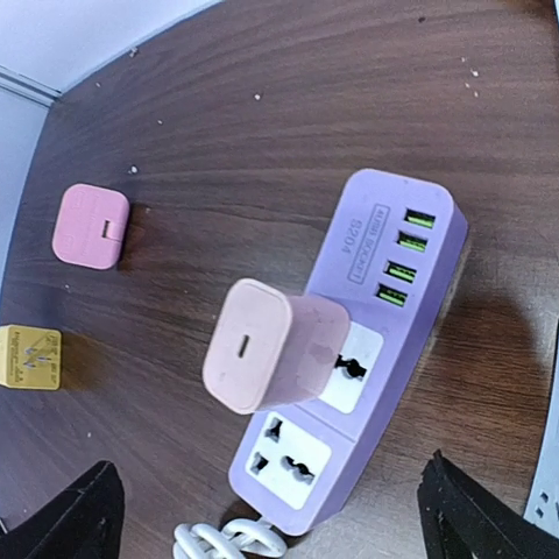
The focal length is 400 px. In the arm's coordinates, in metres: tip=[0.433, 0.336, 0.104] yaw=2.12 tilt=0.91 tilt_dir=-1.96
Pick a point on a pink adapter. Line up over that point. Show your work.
Pink adapter: at (276, 342)
Spot straight below the gripper: (392, 441)
Gap right in the picture: about -0.008 m
Gap up in the picture: about 0.041 m
Picture right, in the arm's axes = (cos(yaw), sin(yaw)) = (cos(2.12), sin(2.12)) = (-0.522, 0.853)
Picture up, in the arm's axes = (-sin(yaw), cos(yaw)) = (-0.853, -0.522)
Move = gap right * picture right + gap up * picture up = -0.008 * (-0.522, 0.853) + 0.041 * (-0.853, -0.522) = (-0.031, -0.028) m
New position = tip + move = (0.433, 0.336) + (-0.031, -0.028) = (0.402, 0.308) m
Length of the move = sqrt((-0.031)^2 + (-0.028)^2) = 0.042 m
Lined up already (within 0.02 m)? 0.042 >= 0.02, so no
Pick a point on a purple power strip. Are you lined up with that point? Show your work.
Purple power strip: at (382, 226)
Spot straight below the gripper: (392, 441)
Gap right in the picture: about 0.015 m, ignoring height (the point only appears left of the landing spot because of the viewpoint)
Gap up in the picture: about 0.086 m
Picture right, in the arm's axes = (cos(yaw), sin(yaw)) = (cos(2.12), sin(2.12)) = (-0.522, 0.853)
Picture up, in the arm's axes = (-sin(yaw), cos(yaw)) = (-0.853, -0.522)
Move = gap right * picture right + gap up * picture up = 0.015 * (-0.522, 0.853) + 0.086 * (-0.853, -0.522) = (-0.081, -0.032) m
New position = tip + move = (0.433, 0.336) + (-0.081, -0.032) = (0.352, 0.304) m
Length of the move = sqrt((-0.081)^2 + (-0.032)^2) = 0.087 m
Lined up (within 0.02 m)? 0.087 >= 0.02, so no
